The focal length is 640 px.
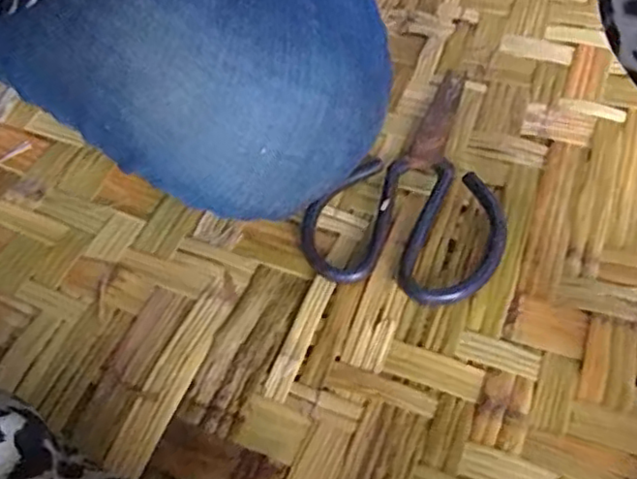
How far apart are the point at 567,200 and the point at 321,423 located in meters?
0.19

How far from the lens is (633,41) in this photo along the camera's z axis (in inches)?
8.59

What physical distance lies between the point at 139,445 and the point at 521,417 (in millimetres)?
174

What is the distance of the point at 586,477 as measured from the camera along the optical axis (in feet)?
0.87

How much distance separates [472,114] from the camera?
0.42 meters

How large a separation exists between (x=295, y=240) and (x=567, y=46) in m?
0.25

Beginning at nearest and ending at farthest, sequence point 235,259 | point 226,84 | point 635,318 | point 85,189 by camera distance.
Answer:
1. point 226,84
2. point 635,318
3. point 235,259
4. point 85,189

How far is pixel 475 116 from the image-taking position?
1.365ft

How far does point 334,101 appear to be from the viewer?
286mm

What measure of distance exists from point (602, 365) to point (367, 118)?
0.16m

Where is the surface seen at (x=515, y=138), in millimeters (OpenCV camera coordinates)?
(123, -63, 400)

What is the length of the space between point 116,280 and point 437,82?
0.814ft

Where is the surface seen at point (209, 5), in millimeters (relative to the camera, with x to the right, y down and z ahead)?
(-49, -105, 287)

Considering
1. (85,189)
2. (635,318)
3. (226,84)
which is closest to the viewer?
(226,84)

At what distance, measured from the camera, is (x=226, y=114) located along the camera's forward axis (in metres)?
0.28

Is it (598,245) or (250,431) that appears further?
(598,245)

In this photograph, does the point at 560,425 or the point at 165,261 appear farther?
the point at 165,261

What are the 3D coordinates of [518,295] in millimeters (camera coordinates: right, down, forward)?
(101, 28, 324)

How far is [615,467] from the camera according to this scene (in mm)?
269

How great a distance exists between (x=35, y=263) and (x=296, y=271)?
0.15 m

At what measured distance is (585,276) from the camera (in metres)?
0.33

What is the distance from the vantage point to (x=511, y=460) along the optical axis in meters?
0.27

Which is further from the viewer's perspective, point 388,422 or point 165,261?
point 165,261
